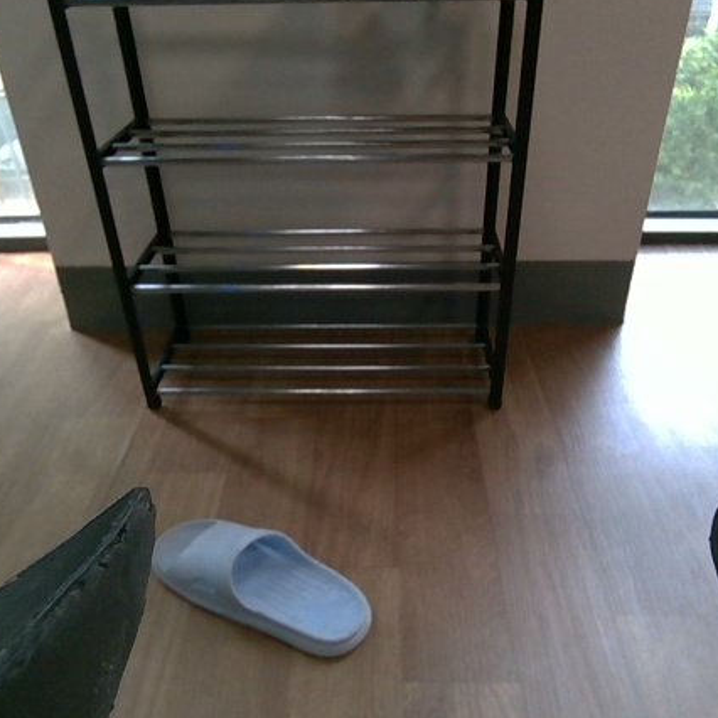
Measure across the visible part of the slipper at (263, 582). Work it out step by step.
Actual size ≈ 9.6 cm
Edges: (246, 623), (284, 534)
Size in the image = √((284 − 246)² + (623 − 534)²) = 97 px
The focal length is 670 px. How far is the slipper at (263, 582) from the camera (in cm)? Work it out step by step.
Distance from the camera = focal length × actual size ÷ size in the image = 670 × 9.6 ÷ 97 = 66.3 cm
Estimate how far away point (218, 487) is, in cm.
82.4
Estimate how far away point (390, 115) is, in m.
0.95
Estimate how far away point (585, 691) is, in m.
0.61
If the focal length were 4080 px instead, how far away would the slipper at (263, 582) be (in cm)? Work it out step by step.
Distance from the camera = focal length × actual size ÷ size in the image = 4080 × 9.6 ÷ 97 = 403.8 cm
